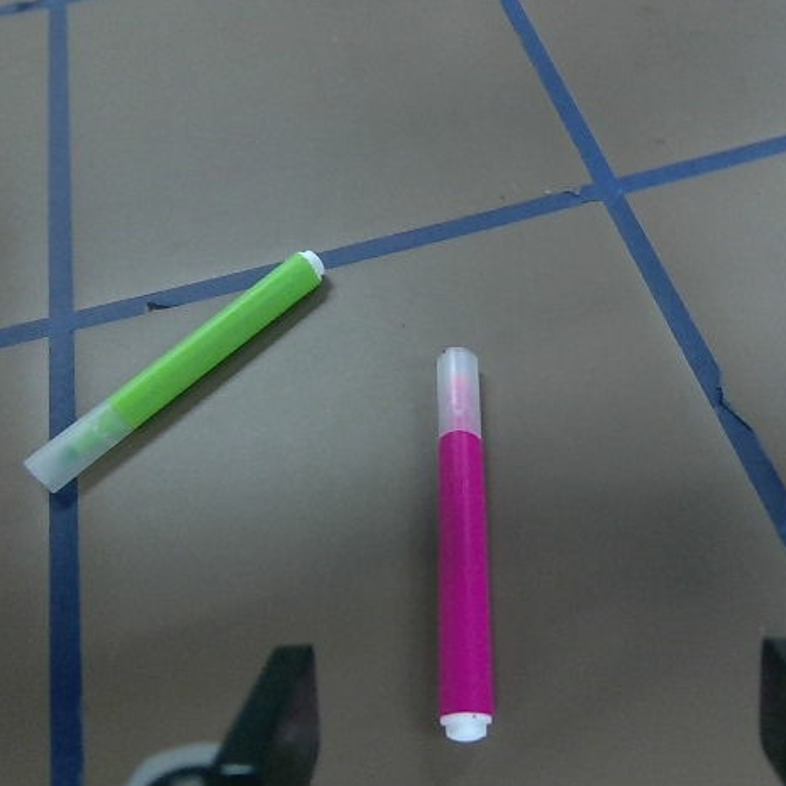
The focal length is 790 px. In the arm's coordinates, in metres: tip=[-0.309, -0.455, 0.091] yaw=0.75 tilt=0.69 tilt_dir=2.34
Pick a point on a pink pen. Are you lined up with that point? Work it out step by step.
Pink pen: at (466, 697)
Going straight down, the gripper lands at: (526, 741)
Offset right in the image ≈ -0.017 m
Offset up in the image ≈ 0.011 m
Image right, in the arm's axes = (cos(yaw), sin(yaw)) = (cos(0.75), sin(0.75)) = (0.732, 0.682)
Image up, in the arm's axes = (-sin(yaw), cos(yaw)) = (-0.682, 0.732)
Move = offset right × image right + offset up × image up = -0.017 × (0.732, 0.682) + 0.011 × (-0.682, 0.732) = (-0.020, -0.004) m
Target = tip + move = (-0.309, -0.455) + (-0.020, -0.004) = (-0.329, -0.459) m
Length of the move = √((-0.020)² + (-0.004)²) = 0.02040 m
Lined up (within 0.02 m)? 0.02040 ≥ 0.02, so no
